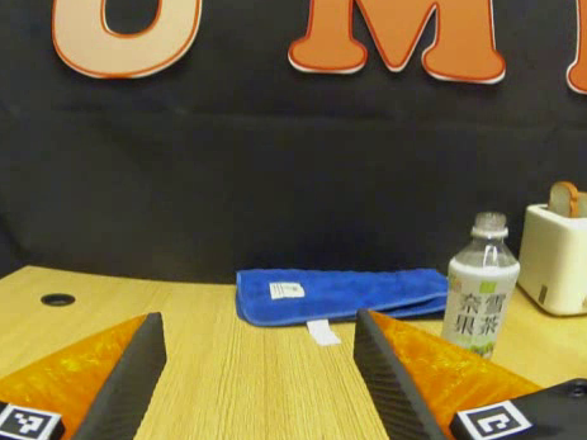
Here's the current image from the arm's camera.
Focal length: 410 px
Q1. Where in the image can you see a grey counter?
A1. Grey counter not found

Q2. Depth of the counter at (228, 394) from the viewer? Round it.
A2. 15 in

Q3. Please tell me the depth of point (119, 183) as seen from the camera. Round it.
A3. 24 in

